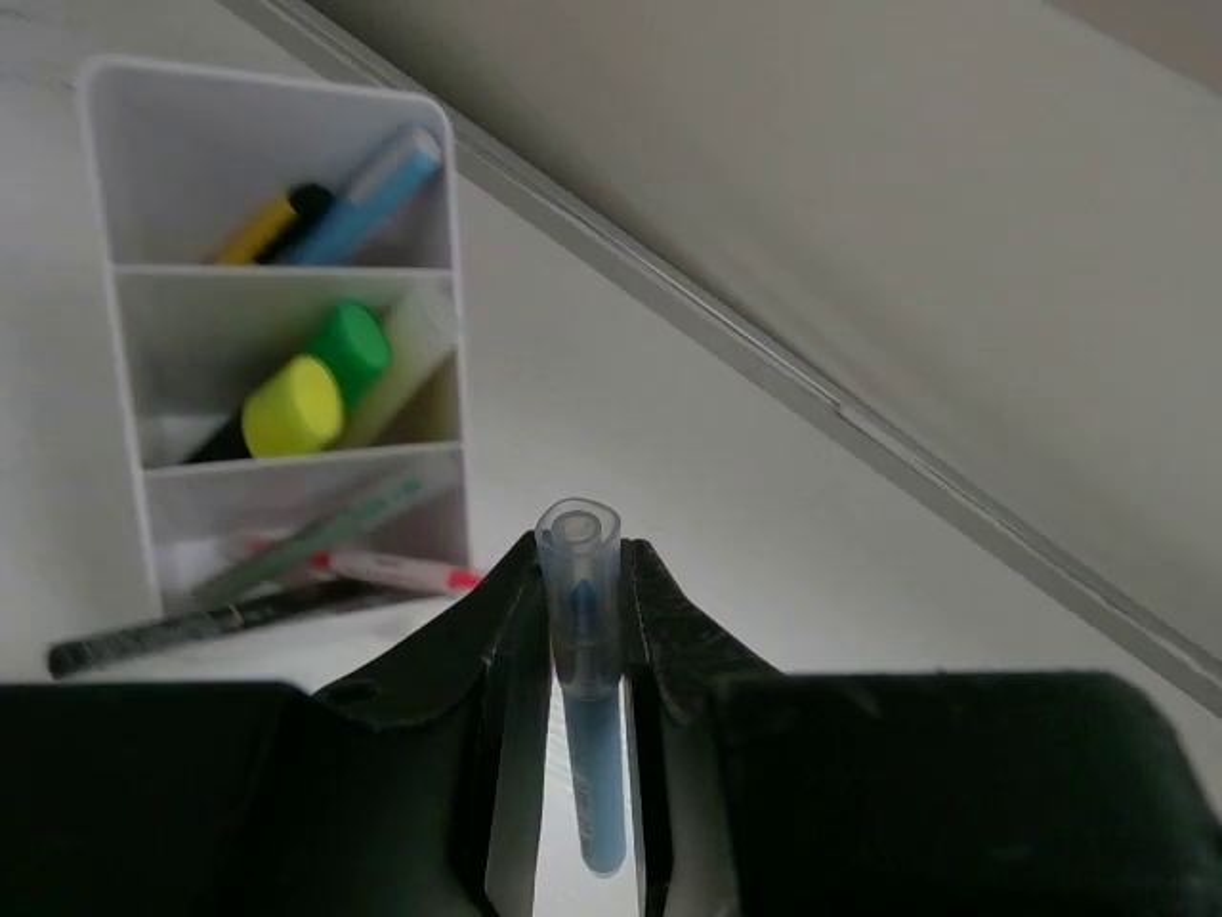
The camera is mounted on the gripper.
| camera depth of the green-capped marker | 22.9 cm |
| the green-capped marker_width | 2.3 cm |
